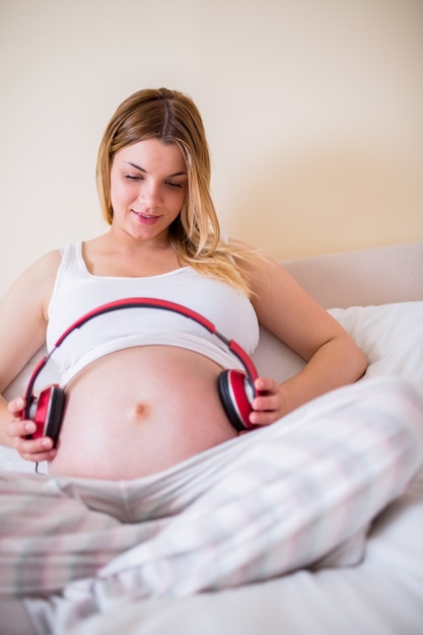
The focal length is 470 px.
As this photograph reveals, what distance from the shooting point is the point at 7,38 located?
1317 mm

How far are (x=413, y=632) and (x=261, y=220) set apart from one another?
1.18 meters

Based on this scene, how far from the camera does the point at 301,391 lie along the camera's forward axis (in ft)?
2.91

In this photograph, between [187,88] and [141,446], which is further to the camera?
[187,88]

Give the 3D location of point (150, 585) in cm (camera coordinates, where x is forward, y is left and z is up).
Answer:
(49, 6, -28)

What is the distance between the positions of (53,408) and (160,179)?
499mm

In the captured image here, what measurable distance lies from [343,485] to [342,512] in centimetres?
3

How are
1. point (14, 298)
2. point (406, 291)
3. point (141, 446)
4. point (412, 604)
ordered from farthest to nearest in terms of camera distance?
1. point (406, 291)
2. point (14, 298)
3. point (141, 446)
4. point (412, 604)

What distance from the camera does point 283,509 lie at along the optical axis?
19.6 inches

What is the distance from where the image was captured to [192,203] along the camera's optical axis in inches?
41.1

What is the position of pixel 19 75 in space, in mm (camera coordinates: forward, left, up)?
(1333, 546, 689)

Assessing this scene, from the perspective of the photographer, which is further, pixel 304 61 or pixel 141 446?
pixel 304 61

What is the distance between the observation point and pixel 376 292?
1.28 meters

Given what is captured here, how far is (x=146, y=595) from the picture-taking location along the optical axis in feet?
1.61

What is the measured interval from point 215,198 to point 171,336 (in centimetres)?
67

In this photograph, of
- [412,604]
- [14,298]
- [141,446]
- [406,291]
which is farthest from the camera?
[406,291]

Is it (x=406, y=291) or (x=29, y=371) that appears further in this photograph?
(x=406, y=291)

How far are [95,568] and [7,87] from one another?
1316 mm

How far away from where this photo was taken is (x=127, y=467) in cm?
70

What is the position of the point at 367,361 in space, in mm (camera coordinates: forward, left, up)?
(1048, -350, -99)

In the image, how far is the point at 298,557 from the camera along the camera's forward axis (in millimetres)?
509

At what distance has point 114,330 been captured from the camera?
91cm

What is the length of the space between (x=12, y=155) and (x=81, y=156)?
0.20 metres
